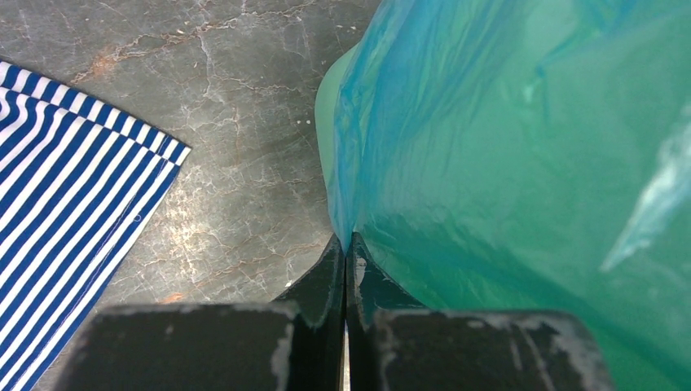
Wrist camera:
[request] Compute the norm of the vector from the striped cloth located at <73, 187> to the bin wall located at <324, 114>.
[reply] They're about 175 mm apart.
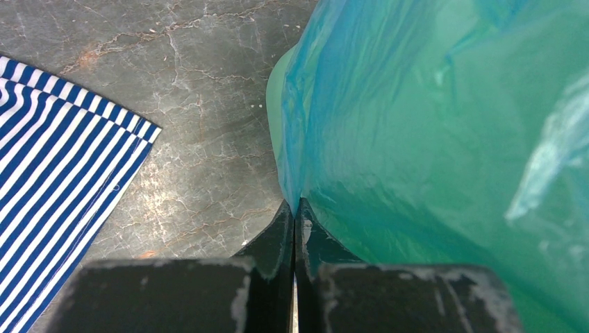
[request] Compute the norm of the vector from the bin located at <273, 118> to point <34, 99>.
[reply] They're about 177 mm apart.
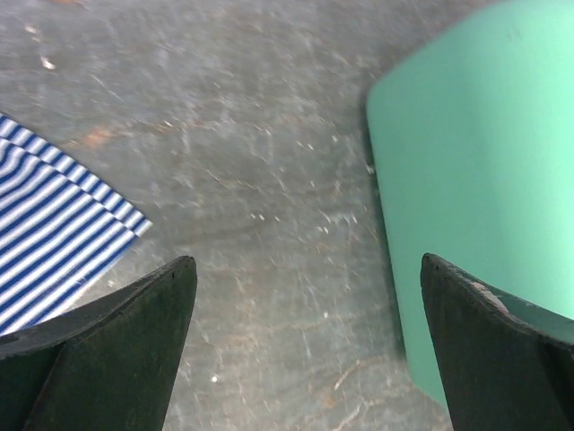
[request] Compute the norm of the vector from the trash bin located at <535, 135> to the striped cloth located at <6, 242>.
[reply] They're about 327 mm apart.
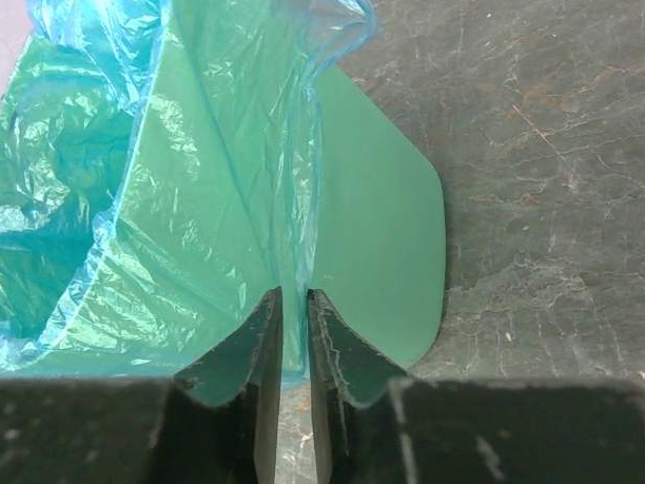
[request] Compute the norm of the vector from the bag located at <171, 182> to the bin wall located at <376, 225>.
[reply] They're about 151 mm apart.
